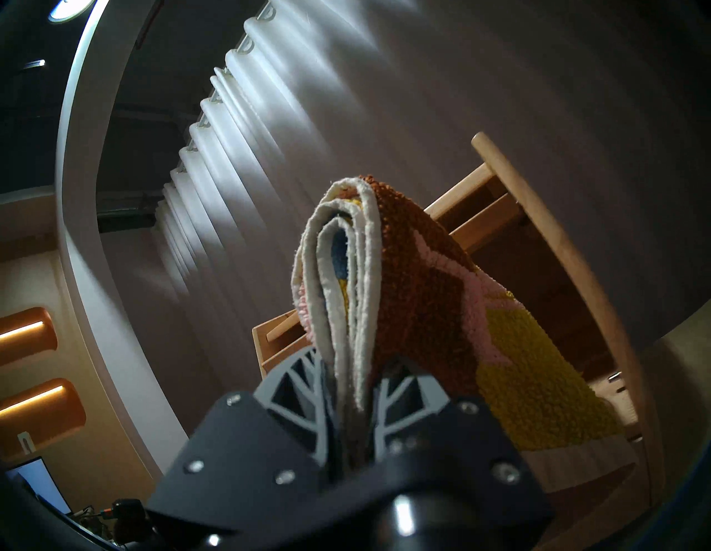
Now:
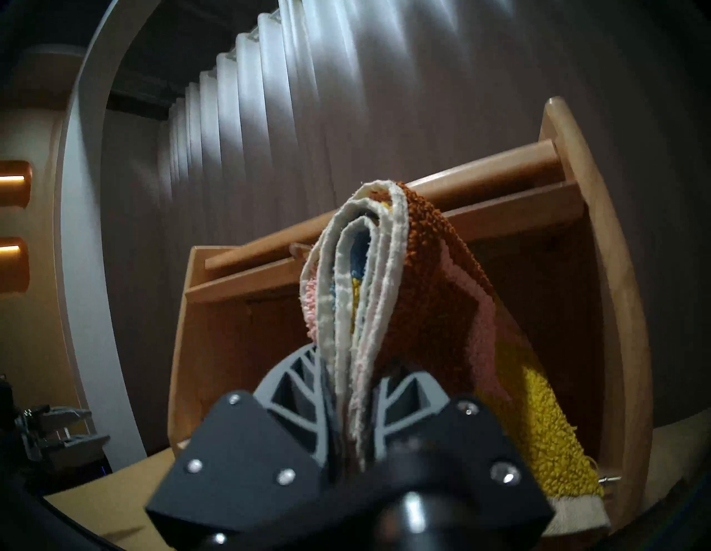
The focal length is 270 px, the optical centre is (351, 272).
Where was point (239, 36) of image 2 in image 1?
[191, 127]
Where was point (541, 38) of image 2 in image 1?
[453, 21]
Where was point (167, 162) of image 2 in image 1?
[171, 260]
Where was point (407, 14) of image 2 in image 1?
[330, 53]
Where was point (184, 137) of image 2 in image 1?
[179, 233]
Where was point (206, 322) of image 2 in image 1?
hidden
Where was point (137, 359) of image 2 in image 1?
hidden
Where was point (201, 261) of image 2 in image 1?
[263, 336]
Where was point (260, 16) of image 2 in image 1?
[202, 102]
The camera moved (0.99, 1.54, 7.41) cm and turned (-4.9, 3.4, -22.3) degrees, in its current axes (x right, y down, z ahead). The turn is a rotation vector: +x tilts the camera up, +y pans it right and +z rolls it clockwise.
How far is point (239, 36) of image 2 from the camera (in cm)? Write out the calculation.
In image 1: (191, 127)
Lens distortion: too large to triangulate
Estimated depth ≈ 159.5 cm
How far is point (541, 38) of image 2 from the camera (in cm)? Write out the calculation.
In image 1: (453, 21)
Lens distortion: too large to triangulate
Estimated depth ≈ 73.7 cm
